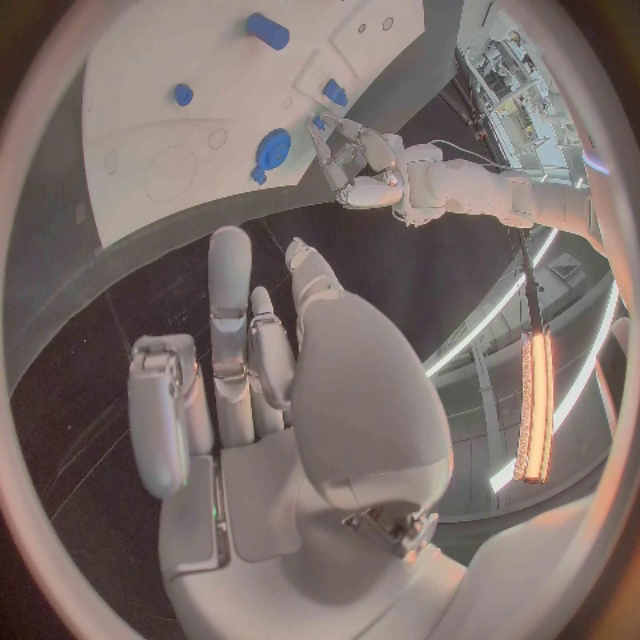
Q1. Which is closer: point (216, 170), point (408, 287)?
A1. point (216, 170)

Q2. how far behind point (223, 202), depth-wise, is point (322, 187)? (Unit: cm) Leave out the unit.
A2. 26.3

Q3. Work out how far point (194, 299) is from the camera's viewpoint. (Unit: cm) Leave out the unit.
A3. 64.7

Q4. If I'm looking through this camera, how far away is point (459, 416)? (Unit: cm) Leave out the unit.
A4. 188.2

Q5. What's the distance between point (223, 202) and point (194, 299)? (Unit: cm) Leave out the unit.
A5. 52.8

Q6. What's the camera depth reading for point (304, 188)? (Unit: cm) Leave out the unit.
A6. 44.7

